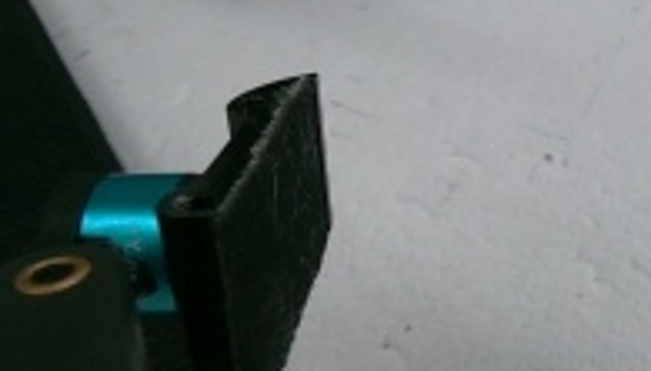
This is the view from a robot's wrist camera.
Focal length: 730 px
What's the distance from my viewpoint to pixel [465, 195]?

It's about 174 millimetres away.

Roughly how far is pixel [318, 55] from pixel [268, 188] in the actual scene?

That's roughly 135 millimetres.

What's the range from the camera to pixel [635, 85]?

I'd estimate 185 millimetres.

Distance from camera to pixel [318, 55] minus distance to pixel [28, 305]: what is it?

By about 146 millimetres.

Compute the depth of pixel [268, 188] in camera coordinates.

89 millimetres or so.

Which is farther away in this picture, pixel [188, 289] or pixel [585, 25]?

It's pixel [585, 25].

Pixel [465, 195] from pixel [635, 85], distance?

It's about 59 millimetres.

Determine the distance from pixel [585, 25] to pixel [188, 289].

Straight line: 166 millimetres.

